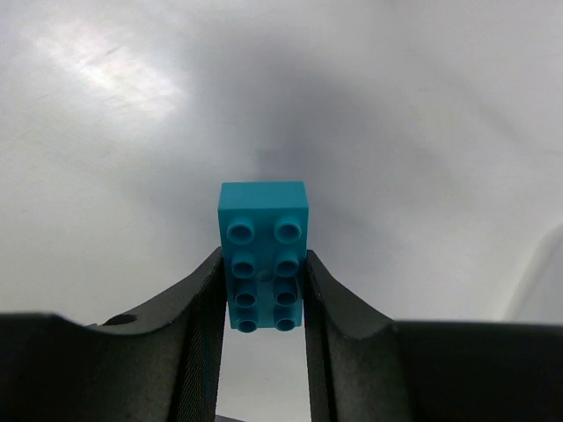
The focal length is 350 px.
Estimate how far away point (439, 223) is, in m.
0.20
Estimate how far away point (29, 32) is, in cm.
13.3
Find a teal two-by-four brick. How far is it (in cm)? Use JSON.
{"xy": [262, 214], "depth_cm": 12.0}
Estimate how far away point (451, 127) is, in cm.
17.6
